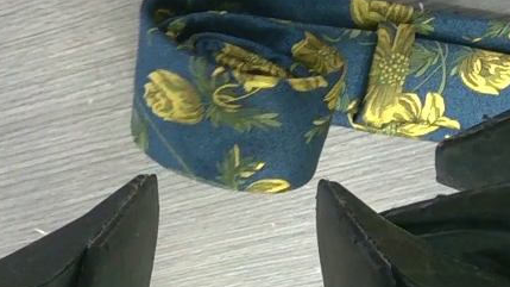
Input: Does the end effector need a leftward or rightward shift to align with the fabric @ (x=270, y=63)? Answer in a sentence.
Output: The side of the gripper that the fabric is on is the right.
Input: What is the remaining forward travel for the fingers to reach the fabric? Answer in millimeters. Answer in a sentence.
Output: In the gripper's forward direction, the gap from the tips to the fabric measures 45mm.
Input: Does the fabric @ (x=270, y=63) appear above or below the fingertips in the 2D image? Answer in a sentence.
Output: The fabric @ (x=270, y=63) appears above the fingertips in the 2D image.
